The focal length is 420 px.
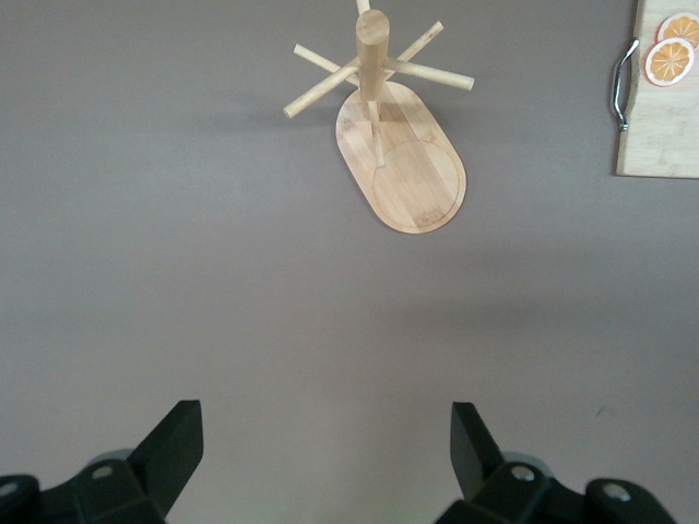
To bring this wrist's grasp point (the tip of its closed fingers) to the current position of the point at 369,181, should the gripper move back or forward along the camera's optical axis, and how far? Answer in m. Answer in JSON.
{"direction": "forward", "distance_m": 0.427}

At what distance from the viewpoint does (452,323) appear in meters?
0.626

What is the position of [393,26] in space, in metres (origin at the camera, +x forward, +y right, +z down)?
(0.570, 0.055, -0.325)

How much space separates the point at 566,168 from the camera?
58.9cm

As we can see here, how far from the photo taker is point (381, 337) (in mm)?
632

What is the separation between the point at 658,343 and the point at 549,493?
0.661 m

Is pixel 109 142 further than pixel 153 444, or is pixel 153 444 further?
pixel 109 142

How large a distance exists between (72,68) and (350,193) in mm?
428

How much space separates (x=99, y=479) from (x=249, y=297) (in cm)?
53.6

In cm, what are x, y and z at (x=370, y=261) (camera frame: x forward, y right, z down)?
(61.6, 2.6, -0.8)

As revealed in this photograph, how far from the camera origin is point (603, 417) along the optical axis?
639 millimetres

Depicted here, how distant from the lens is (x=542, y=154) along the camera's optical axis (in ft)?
1.926

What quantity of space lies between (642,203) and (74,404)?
0.906m

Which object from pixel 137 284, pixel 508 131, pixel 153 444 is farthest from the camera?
pixel 137 284

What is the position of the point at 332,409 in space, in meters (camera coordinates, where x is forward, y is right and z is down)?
(0.652, -0.031, 0.221)

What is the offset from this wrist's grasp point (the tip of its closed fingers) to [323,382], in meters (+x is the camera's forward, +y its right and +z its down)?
(0.481, -0.034, 0.115)

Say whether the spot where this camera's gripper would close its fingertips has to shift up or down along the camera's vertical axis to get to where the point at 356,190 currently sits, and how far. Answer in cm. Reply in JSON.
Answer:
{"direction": "up", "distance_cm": 17.1}

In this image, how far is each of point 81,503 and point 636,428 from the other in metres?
0.760

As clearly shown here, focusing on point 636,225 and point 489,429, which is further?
point 489,429

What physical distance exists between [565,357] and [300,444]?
0.425 meters

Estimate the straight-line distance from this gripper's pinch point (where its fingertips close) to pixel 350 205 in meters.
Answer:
0.466

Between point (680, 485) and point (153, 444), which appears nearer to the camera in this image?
point (153, 444)

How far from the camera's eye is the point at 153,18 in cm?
57.8

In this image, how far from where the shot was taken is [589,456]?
0.649 meters

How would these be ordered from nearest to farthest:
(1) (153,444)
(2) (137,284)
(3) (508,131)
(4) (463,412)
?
1. (1) (153,444)
2. (4) (463,412)
3. (3) (508,131)
4. (2) (137,284)

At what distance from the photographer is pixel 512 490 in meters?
0.098

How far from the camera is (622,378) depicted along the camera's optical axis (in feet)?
2.065
